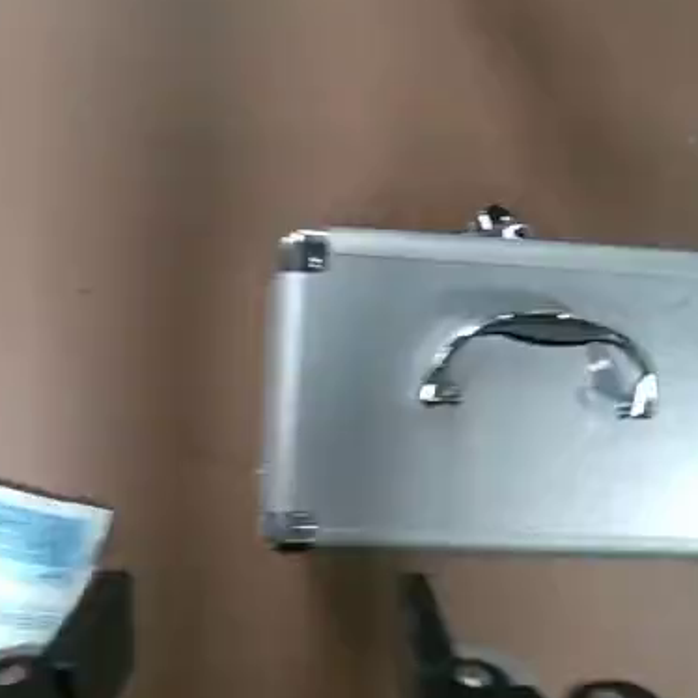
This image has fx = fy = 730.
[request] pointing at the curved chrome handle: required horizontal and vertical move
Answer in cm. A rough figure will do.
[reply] right by 12 / up by 4
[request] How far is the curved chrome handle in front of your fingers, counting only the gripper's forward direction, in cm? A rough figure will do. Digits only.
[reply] 20
